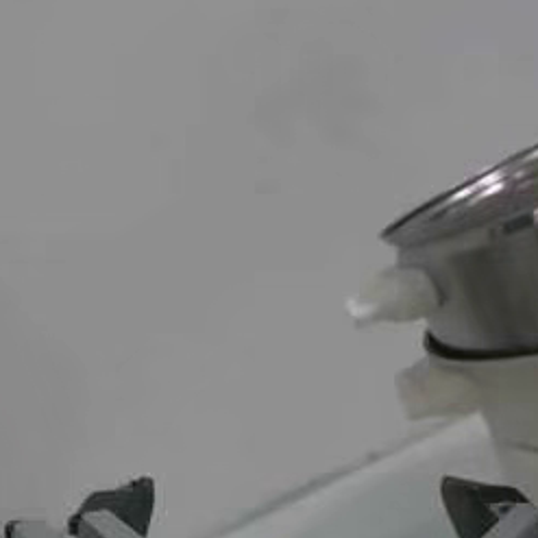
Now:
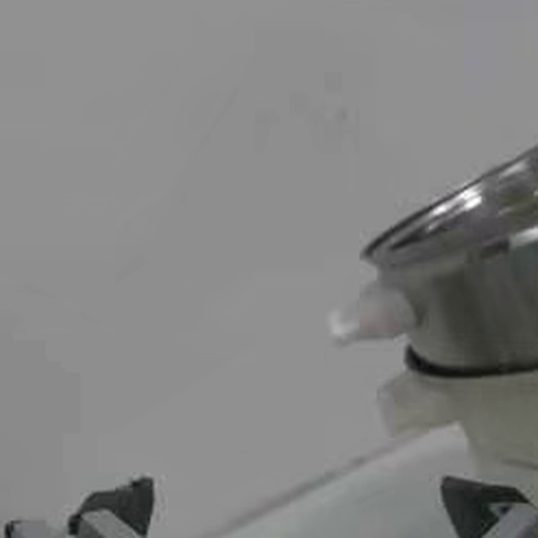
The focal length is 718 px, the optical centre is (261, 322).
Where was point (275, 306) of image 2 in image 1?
[287, 297]
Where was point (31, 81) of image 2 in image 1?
[42, 68]
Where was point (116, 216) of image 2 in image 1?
[127, 205]
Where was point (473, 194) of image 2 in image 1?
[495, 179]
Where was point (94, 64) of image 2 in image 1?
[106, 50]
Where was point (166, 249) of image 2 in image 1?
[177, 239]
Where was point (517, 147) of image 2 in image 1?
[536, 137]
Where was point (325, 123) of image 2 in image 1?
[340, 111]
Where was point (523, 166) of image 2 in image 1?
out of view
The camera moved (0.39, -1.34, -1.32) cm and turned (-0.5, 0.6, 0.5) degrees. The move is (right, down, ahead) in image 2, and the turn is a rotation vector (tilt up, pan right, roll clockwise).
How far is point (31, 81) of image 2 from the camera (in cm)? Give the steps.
Match in image 1: (42, 68)
Lens distortion: small
Corrected for the turn = (42, 68) rotated by (0.5, -0.6, -0.5) degrees = (31, 62)
Disparity in y = 62 - 81 = -19 px
Pixels from centre = 62 - 322 = -260 px
Depth = (focal length × move down - pixels from centre × move ahead) / disparity = (718 × (-1.34) - (-260) × (-1.32)) / (-19) = (-962.12 - 343.2) / (-19) = -1305.32 / (-19) = 68.7 cm
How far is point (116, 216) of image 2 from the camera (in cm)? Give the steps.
Match in image 1: (127, 205)
Lens distortion: small
Corrected for the turn = (127, 205) rotated by (0.5, -0.6, -0.5) degrees = (118, 200)
Disparity in y = 200 - 216 = -16 px
Pixels from centre = 200 - 322 = -122 px
Depth = (focal length × move down - pixels from centre × move ahead) / disparity = (718 × (-1.34) - (-122) × (-1.32)) / (-16) = (-962.12 - 161.04) / (-16) = -1123.16 / (-16) = 70.2 cm
